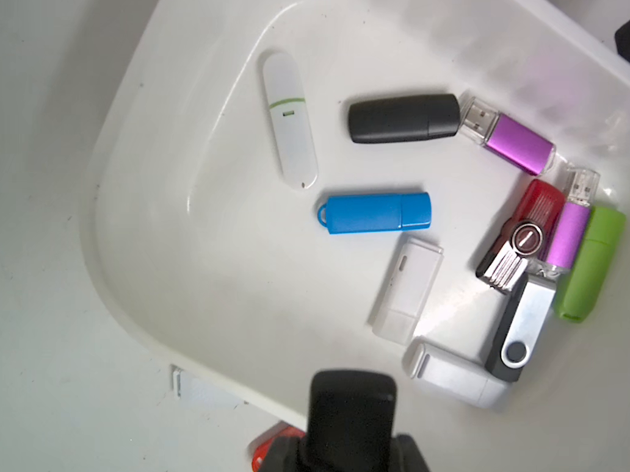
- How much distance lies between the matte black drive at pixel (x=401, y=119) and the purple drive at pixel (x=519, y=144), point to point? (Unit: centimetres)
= 6.0
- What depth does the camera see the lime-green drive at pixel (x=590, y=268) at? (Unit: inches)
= 7.9
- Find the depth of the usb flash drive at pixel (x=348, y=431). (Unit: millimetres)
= 84
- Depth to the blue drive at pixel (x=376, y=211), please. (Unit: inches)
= 7.7
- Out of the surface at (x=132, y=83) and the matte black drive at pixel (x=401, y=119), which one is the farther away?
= matte black drive at pixel (x=401, y=119)
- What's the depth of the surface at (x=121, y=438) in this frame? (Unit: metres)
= 0.237
